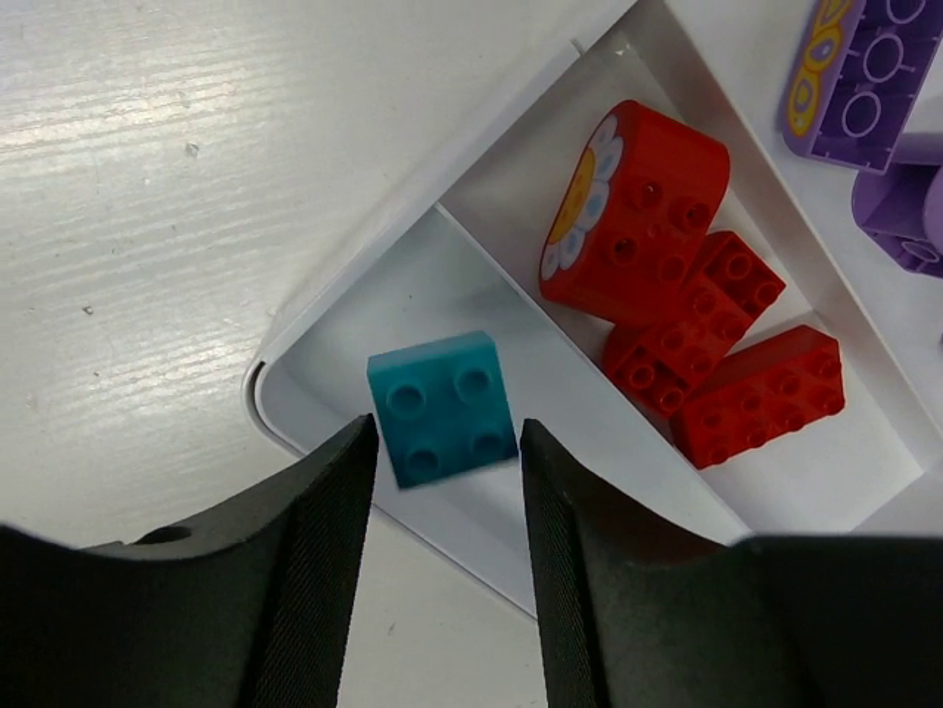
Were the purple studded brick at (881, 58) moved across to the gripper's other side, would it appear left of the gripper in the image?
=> yes
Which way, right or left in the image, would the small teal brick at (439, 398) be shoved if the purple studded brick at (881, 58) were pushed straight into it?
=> left
